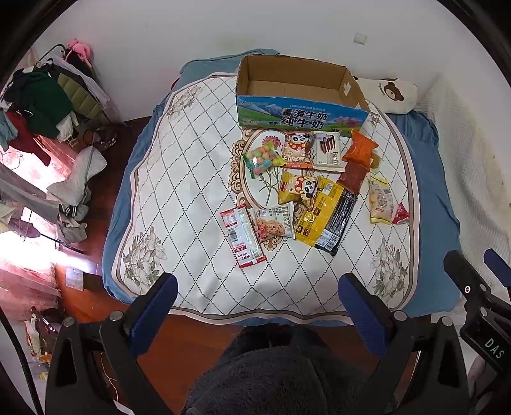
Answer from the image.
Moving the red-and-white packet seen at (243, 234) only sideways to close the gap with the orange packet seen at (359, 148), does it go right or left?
right
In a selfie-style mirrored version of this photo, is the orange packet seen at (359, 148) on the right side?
no
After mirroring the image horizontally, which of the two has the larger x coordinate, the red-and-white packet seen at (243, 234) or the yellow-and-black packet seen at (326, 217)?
the red-and-white packet
